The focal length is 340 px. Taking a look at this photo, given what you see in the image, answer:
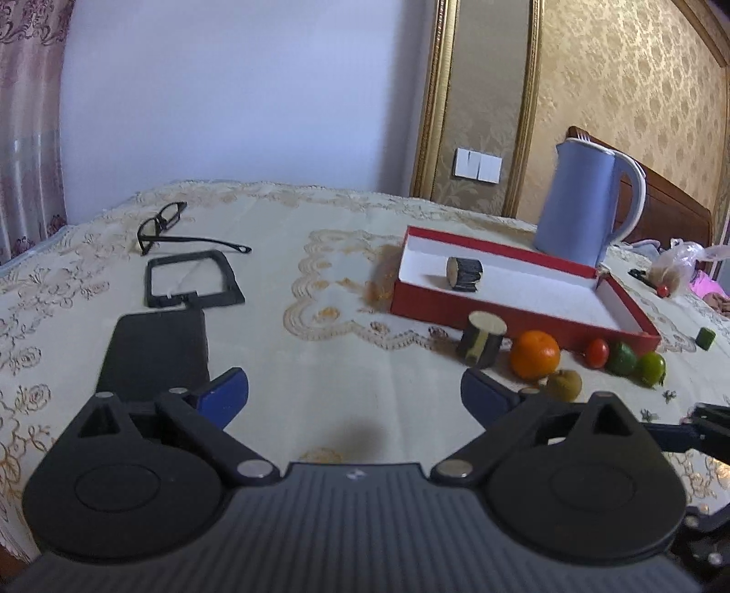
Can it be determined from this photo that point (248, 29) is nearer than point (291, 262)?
No

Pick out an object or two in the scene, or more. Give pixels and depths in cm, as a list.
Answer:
- red box (525, 315): 27.5 cm
- dark stub (464, 274): 35.4 cm

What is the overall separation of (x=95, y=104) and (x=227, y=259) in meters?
0.969

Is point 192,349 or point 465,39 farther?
point 465,39

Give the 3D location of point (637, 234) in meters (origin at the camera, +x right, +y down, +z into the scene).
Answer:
(1.339, -0.259, 1.187)

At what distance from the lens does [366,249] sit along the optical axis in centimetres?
44.5

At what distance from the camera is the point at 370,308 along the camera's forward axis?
0.311m

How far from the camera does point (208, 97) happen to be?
2.739ft

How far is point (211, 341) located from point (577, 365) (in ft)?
1.042

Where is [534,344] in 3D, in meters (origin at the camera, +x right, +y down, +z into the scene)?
(0.139, 0.043, 0.236)

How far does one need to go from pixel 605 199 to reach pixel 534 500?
0.623 meters

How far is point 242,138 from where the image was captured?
91.7 cm

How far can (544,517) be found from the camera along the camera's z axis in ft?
0.133

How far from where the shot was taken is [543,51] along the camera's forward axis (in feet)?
2.840

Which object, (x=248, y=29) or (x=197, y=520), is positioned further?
(x=248, y=29)

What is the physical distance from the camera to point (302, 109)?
2.996 ft

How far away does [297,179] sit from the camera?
1008mm

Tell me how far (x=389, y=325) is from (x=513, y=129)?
3.272 feet
